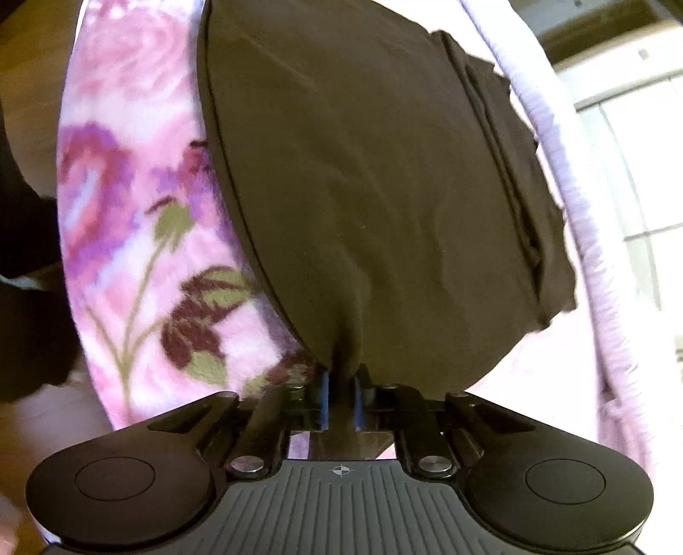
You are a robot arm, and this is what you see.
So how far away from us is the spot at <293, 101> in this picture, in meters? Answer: about 0.164 m
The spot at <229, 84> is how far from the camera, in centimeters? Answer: about 14.7 cm
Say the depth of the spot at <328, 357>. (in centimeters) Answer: about 14.2 cm
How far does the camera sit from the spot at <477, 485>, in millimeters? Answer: about 46 mm
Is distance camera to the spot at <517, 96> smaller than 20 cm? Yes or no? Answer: no
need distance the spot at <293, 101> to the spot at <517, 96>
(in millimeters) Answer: about 701 mm
